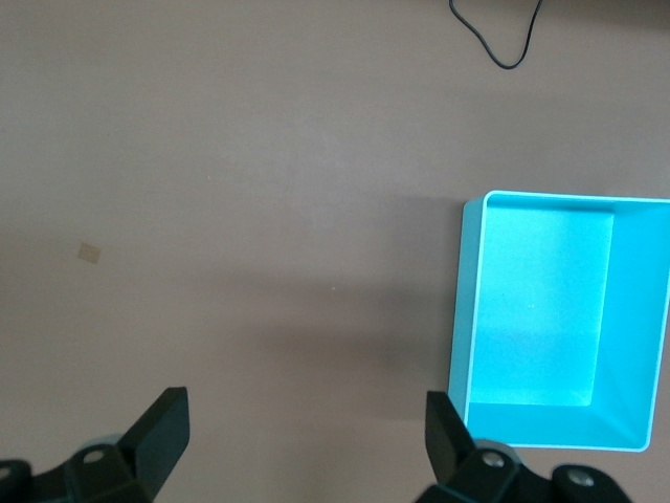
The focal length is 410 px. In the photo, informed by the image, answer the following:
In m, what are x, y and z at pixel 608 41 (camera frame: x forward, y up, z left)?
(0.556, 0.293, -0.375)

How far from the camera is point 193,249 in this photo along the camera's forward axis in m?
0.576

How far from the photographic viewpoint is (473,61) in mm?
556

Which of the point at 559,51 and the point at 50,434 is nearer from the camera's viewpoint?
the point at 559,51

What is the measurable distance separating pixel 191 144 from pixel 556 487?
0.570 meters

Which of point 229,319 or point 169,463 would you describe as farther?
point 229,319

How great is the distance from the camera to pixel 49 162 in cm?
56.1

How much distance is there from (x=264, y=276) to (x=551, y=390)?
459 mm

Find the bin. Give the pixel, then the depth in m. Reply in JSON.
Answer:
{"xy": [466, 314], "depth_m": 0.524}

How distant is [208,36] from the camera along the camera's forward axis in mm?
547

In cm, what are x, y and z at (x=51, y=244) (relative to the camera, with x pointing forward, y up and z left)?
(57.2, 1.2, 40.7)

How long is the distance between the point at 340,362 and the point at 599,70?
0.550 m

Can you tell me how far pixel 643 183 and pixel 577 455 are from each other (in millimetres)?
417

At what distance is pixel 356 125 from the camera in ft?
1.843

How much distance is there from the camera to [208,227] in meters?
0.573

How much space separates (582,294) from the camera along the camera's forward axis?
591 mm

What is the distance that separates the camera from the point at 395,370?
1.961 ft
